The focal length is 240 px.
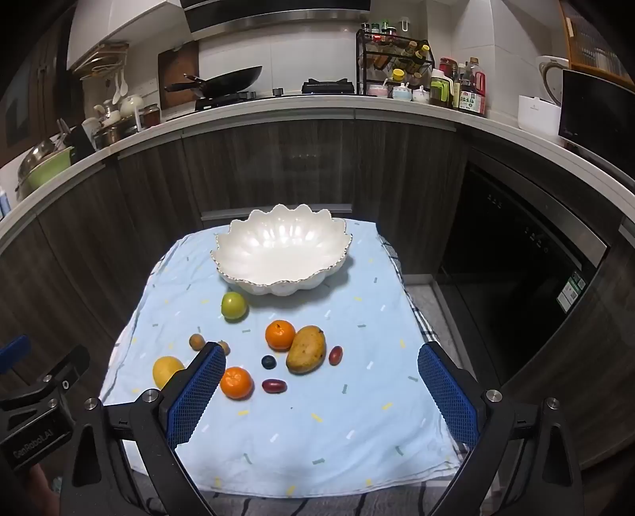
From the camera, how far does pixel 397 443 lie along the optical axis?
23.7cm

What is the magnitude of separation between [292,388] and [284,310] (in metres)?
0.15

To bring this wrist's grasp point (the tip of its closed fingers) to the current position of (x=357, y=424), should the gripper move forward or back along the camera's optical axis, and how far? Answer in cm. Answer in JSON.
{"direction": "forward", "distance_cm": 13.5}

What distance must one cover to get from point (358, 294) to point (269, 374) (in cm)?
21.2

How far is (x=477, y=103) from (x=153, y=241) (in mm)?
1434

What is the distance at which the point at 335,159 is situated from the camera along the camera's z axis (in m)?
0.74

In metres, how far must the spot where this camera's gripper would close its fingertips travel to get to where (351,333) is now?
0.26

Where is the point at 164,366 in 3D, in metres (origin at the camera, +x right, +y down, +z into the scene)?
(-0.218, 0.130, 0.274)

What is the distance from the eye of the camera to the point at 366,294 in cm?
44.1

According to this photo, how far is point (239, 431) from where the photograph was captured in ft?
0.84

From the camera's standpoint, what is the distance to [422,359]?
10.5 centimetres

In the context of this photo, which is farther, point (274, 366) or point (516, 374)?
point (516, 374)

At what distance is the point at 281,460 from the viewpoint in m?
0.23

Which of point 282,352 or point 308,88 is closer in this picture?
point 282,352

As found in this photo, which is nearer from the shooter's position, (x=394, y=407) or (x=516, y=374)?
(x=394, y=407)

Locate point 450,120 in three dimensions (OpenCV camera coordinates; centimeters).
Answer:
(42.1, -49.9, 60.4)

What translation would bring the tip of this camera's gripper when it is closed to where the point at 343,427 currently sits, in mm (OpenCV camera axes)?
(27, 157, 134)

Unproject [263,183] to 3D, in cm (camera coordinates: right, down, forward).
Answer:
(-19.9, -30.9, 79.2)

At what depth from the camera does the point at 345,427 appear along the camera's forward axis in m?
0.26

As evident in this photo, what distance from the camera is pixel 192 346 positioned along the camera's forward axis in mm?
347

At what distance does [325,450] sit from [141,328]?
0.39 metres

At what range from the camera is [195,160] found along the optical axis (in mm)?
715

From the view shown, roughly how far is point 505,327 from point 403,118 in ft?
2.32

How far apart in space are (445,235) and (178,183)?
3.490ft

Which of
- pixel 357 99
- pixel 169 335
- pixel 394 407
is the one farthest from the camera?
pixel 357 99

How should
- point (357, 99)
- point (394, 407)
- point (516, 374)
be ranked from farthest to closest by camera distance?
point (357, 99) → point (516, 374) → point (394, 407)

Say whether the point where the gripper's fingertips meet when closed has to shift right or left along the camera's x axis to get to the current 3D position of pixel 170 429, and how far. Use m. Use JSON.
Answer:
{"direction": "left", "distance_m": 0.051}
